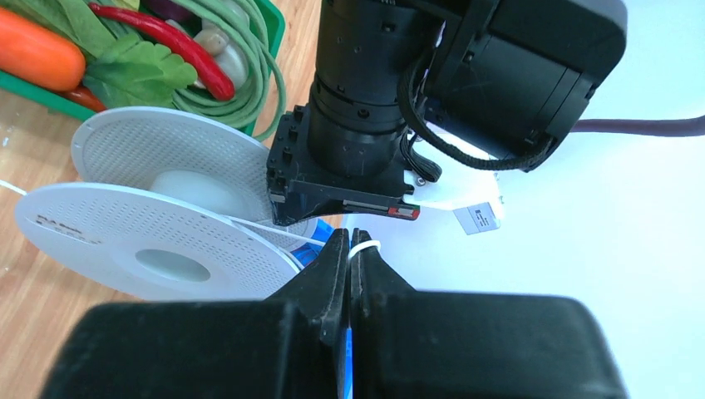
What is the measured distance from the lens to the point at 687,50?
0.516m

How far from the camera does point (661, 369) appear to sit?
41.2 cm

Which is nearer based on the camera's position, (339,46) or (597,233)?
(339,46)

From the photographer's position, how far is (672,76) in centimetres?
51.4

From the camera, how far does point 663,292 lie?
1.432 feet

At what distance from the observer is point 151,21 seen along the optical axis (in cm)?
34.3

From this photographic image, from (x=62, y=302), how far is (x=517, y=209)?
60.2cm

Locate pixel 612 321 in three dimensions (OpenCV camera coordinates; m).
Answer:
(0.338, 0.159, 0.452)

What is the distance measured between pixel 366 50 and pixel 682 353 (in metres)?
0.517

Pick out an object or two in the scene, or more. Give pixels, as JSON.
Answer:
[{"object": "thin white wire", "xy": [368, 245]}]

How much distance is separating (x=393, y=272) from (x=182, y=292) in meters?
0.265

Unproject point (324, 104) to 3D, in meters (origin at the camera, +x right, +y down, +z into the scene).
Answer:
(-0.012, -0.048, 0.184)

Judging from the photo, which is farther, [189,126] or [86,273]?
[86,273]

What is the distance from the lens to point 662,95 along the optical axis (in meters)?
0.513

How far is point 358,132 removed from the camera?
0.617 ft

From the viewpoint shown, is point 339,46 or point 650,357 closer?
point 339,46

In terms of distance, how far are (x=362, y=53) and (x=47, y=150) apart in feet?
1.160

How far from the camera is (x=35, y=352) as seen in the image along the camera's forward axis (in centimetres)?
34.2
